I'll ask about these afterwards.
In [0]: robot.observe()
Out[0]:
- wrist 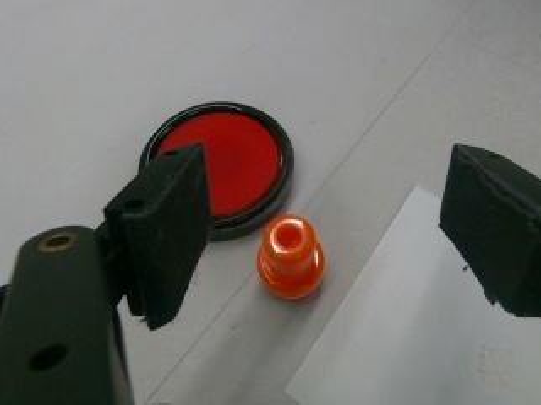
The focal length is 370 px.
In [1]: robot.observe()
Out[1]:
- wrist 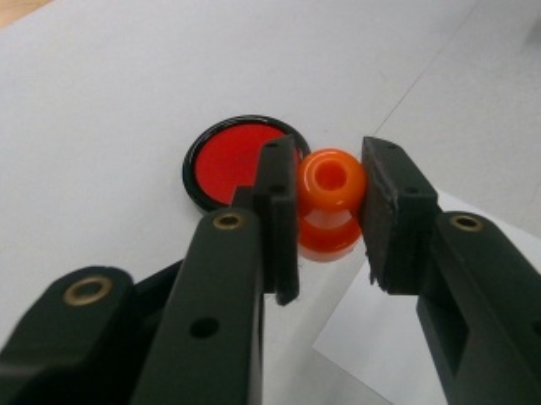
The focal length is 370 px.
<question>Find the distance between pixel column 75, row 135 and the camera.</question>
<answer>about 235 millimeters</answer>
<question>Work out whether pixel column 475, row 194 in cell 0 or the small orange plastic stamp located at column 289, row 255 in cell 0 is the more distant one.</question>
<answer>the small orange plastic stamp located at column 289, row 255 in cell 0</answer>
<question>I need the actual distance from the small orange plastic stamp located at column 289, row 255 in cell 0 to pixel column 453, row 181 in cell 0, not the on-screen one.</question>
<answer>about 55 millimeters</answer>
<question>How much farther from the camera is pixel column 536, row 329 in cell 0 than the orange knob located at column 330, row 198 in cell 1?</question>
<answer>34 millimeters</answer>
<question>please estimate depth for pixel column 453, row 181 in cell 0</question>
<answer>about 102 millimeters</answer>
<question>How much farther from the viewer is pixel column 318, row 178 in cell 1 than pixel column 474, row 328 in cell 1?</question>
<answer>about 46 millimeters</answer>
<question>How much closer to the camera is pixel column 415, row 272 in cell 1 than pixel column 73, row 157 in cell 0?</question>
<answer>100 millimeters</answer>
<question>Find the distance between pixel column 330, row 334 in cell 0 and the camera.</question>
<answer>about 139 millimeters</answer>
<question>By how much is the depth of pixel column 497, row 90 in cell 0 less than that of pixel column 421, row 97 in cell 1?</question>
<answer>36 millimeters</answer>
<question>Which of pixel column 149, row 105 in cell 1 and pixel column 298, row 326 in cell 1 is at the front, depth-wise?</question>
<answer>pixel column 298, row 326 in cell 1</answer>
